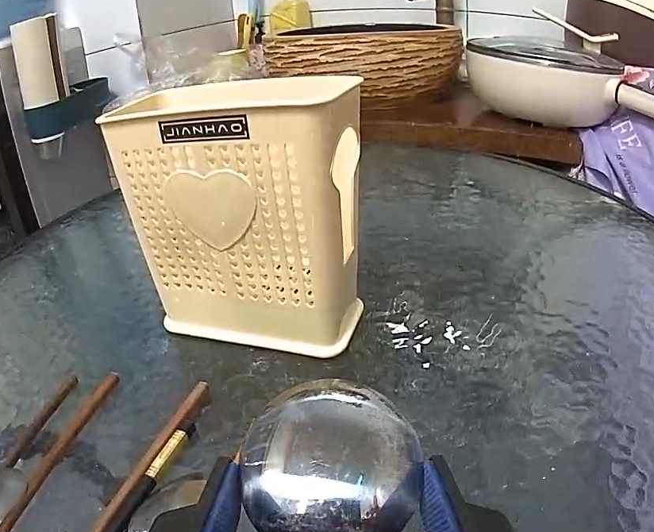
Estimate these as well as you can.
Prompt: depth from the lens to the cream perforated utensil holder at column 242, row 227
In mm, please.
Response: 262

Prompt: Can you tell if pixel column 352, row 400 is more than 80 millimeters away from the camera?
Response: yes

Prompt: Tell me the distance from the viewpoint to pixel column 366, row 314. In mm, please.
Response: 331

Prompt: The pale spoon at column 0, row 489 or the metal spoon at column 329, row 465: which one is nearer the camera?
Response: metal spoon

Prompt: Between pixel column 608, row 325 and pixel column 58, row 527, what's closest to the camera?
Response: pixel column 58, row 527

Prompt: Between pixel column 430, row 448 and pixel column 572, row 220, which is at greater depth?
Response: pixel column 572, row 220

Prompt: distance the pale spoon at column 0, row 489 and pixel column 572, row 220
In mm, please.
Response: 518

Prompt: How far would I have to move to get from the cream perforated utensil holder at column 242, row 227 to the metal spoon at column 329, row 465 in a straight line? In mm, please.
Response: 178

